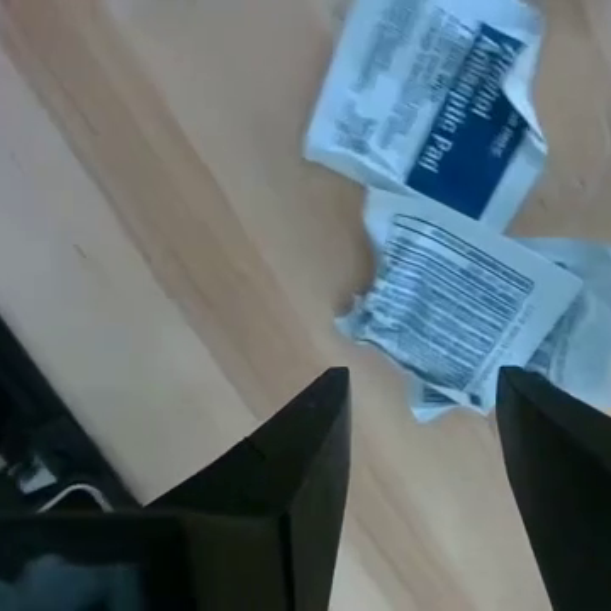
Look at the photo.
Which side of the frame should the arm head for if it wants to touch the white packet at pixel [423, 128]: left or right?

right

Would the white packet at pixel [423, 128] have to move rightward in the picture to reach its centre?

no

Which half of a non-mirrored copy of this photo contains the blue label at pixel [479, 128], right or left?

right

